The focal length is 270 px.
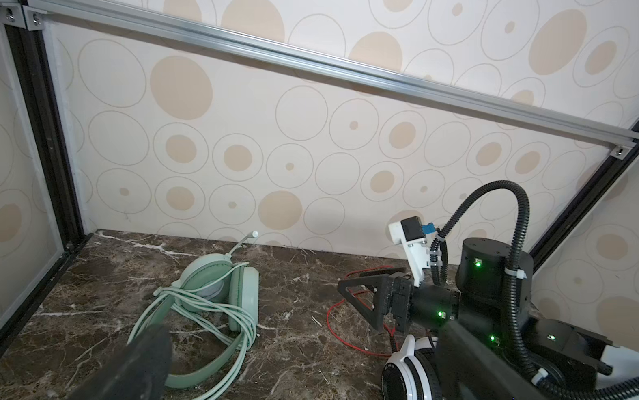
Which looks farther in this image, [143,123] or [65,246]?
[65,246]

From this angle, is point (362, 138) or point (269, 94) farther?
point (362, 138)

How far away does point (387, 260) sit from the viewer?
768 millimetres

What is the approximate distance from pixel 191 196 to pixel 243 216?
0.12 metres

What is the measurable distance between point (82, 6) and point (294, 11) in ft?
1.02

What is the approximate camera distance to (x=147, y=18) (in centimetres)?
38.1

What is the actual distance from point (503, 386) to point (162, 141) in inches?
22.94

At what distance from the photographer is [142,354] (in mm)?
76

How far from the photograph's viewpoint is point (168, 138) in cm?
51.0

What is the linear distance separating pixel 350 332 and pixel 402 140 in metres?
0.39

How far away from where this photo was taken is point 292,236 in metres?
0.69

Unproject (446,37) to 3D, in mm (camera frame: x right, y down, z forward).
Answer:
(228, -274, 496)

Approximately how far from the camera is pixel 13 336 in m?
0.39

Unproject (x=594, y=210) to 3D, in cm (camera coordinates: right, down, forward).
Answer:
(70.3, 2.4, 75.1)

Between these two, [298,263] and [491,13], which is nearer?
[491,13]

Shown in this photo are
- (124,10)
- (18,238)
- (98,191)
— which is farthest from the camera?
(98,191)

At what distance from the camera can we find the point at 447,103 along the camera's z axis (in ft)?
1.74

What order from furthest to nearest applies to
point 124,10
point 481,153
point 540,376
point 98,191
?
point 481,153 > point 98,191 > point 124,10 > point 540,376

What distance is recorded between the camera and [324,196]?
0.65m

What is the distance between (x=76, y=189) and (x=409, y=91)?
2.242ft

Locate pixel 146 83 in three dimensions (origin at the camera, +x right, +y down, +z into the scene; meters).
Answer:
(-0.305, -0.191, 0.451)

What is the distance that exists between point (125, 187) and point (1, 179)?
6.99 inches

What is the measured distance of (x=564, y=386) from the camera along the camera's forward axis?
0.960 feet
